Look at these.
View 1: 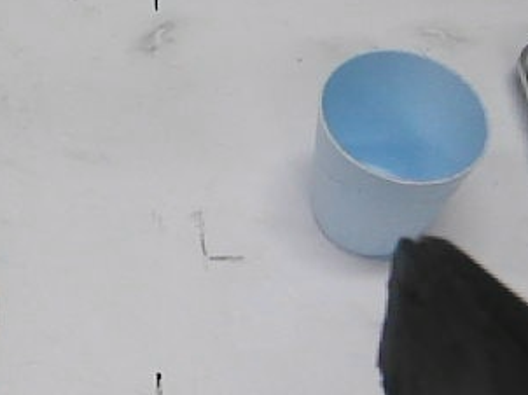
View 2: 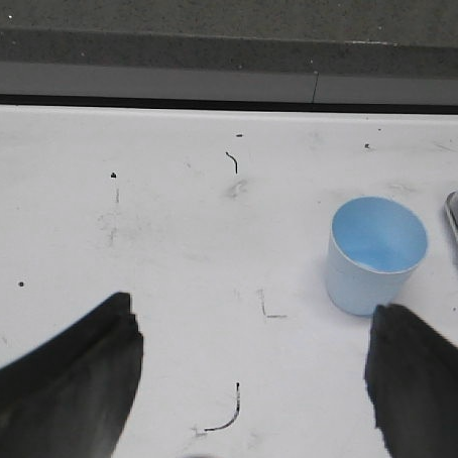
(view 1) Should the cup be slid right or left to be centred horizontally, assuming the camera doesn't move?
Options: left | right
left
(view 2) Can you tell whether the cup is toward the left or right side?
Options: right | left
right
